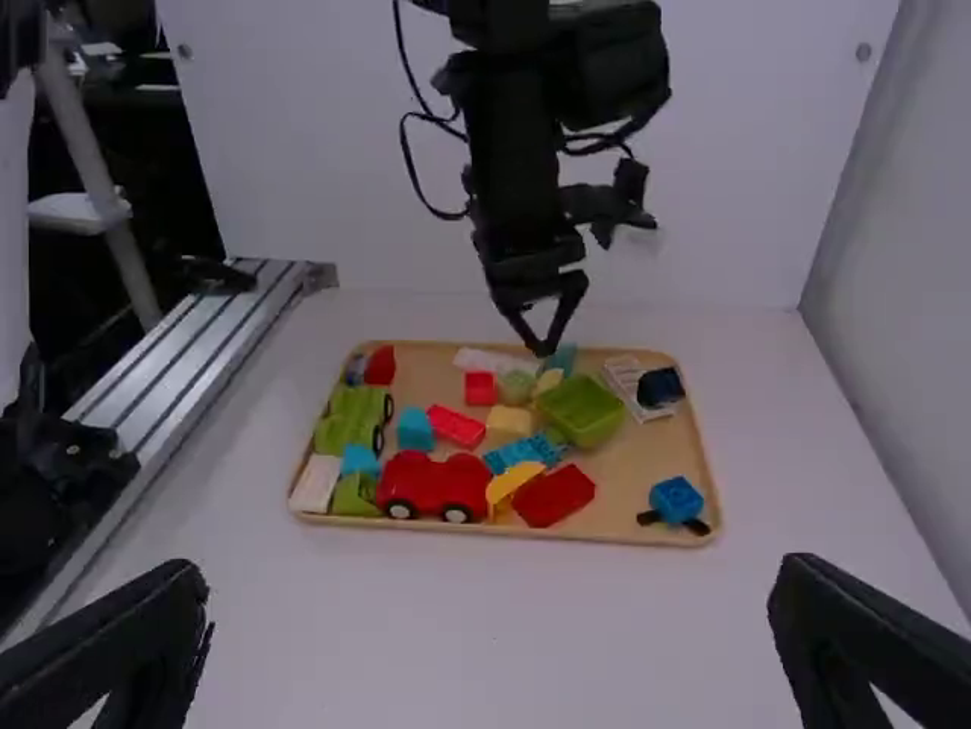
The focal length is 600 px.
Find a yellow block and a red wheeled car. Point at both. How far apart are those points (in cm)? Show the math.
Yellow block: pixel (504, 418), depth ≈ 59.1 cm
Red wheeled car: pixel (416, 486), depth ≈ 50.2 cm
Difference across the image ≈ 9.2 cm
Depth difference = 59.1 - 50.2 = 8.9 cm
Straight-line distance = sqrt(difference across the image^2 + depth difference^2) = sqrt(9.2^2 + 8.9^2) = 12.8 cm
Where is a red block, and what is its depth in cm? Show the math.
Pixel: (557, 494)
Edges: (519, 515), (586, 477)
Size in the image = sqrt((586 - 519)^2 + (515 - 477)^2) = 77 px
Real size ≈ 6.8 cm
Distance = focal length * real size / size in the image = 600 * 6.8 / 77 = 53.0 cm
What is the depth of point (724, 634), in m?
0.43
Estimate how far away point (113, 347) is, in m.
1.99
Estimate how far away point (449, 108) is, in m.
0.69
